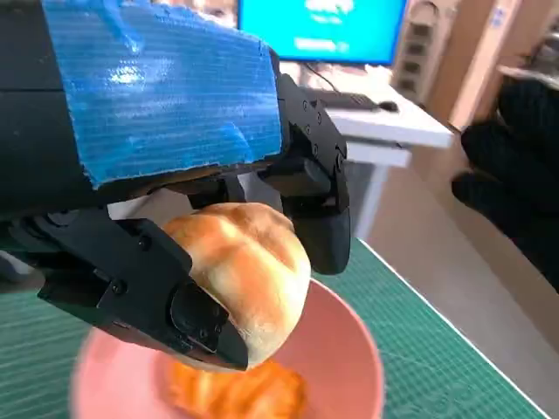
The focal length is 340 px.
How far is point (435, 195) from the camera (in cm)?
242.4
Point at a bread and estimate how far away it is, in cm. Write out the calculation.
Location: (268, 392)
Edge pixels: (164, 389), (304, 389)
Size in pixels = 304 − 164 = 140 px
Real size ≈ 10.5 cm
Depth = focal length × real size ÷ size in pixels = 340 × 10.5 ÷ 140 = 25.5 cm
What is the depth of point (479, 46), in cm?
301.3
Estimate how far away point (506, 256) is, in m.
1.908
